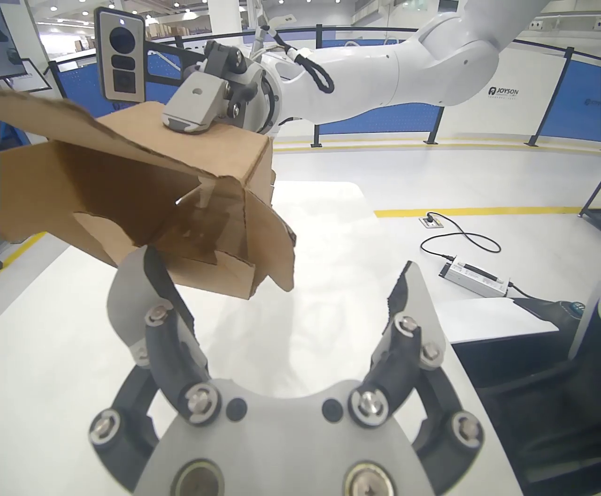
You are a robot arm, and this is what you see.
depth to the silver box at x=475, y=280 ... 102 cm
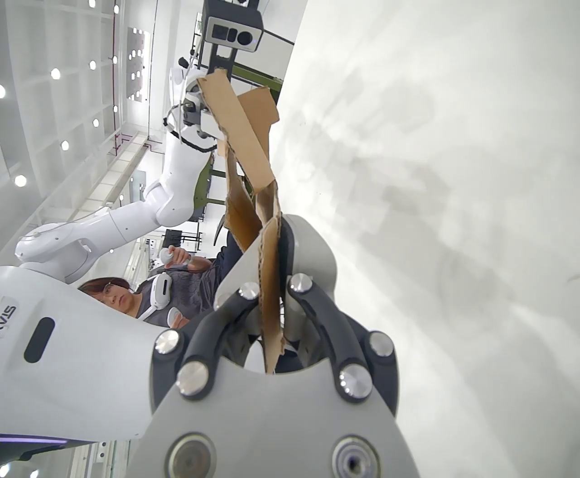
depth to the cardboard at x=248, y=135 ... 12 cm
